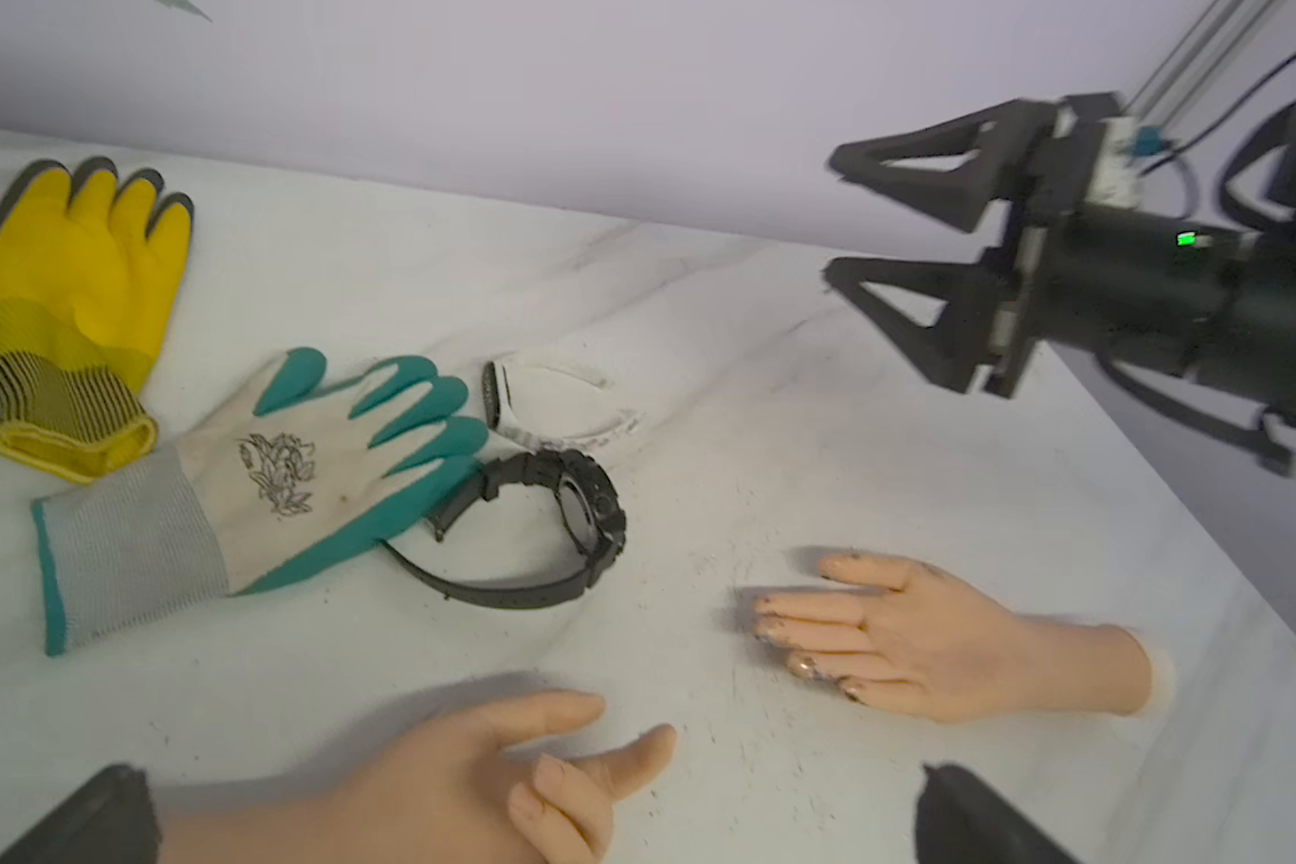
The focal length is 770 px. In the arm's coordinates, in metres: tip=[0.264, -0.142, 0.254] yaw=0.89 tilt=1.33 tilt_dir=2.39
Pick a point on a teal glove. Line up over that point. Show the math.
Teal glove: at (304, 472)
Spot straight below the gripper: below the picture
Error right in the picture ≈ -0.059 m
Error up in the picture ≈ 0.221 m
Picture right, in the arm's axes = (cos(yaw), sin(yaw)) = (cos(0.89), sin(0.89)) = (0.629, 0.777)
Picture up, in the arm's axes = (-sin(yaw), cos(yaw)) = (-0.777, 0.629)
Move = error right * picture right + error up * picture up = -0.059 * (0.629, 0.777) + 0.221 * (-0.777, 0.629) = (-0.209, 0.093) m
Goal = tip + move = (0.264, -0.142) + (-0.209, 0.093) = (0.055, -0.049) m
Length of the move = sqrt((-0.209)^2 + 0.093^2) = 0.229 m
Lined up already (within 0.02 m)? 0.229 >= 0.02, so no
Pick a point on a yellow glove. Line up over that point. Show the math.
Yellow glove: at (69, 262)
Spot straight below the gripper: below the picture
Error right in the picture ≈ -0.206 m
Error up in the picture ≈ 0.310 m
Picture right, in the arm's axes = (cos(yaw), sin(yaw)) = (cos(0.89), sin(0.89)) = (0.629, 0.777)
Picture up, in the arm's axes = (-sin(yaw), cos(yaw)) = (-0.777, 0.629)
Move = error right * picture right + error up * picture up = -0.206 * (0.629, 0.777) + 0.310 * (-0.777, 0.629) = (-0.370, 0.035) m
Goal = tip + move = (0.264, -0.142) + (-0.370, 0.035) = (-0.106, -0.107) m
Length of the move = sqrt((-0.370)^2 + 0.035^2) = 0.372 m
Lined up already (within 0.02 m)? 0.372 >= 0.02, so no
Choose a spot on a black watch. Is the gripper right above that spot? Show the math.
Black watch: at (564, 472)
Spot straight below the gripper: below the picture
Error right in the picture ≈ 0.070 m
Error up in the picture ≈ 0.237 m
Picture right, in the arm's axes = (cos(yaw), sin(yaw)) = (cos(0.89), sin(0.89)) = (0.629, 0.777)
Picture up, in the arm's axes = (-sin(yaw), cos(yaw)) = (-0.777, 0.629)
Move = error right * picture right + error up * picture up = 0.070 * (0.629, 0.777) + 0.237 * (-0.777, 0.629) = (-0.140, 0.203) m
Goal = tip + move = (0.264, -0.142) + (-0.140, 0.203) = (0.124, 0.061) m
Length of the move = sqrt((-0.140)^2 + 0.203^2) = 0.247 m
Lined up (within 0.02 m)? 0.247 >= 0.02, so no
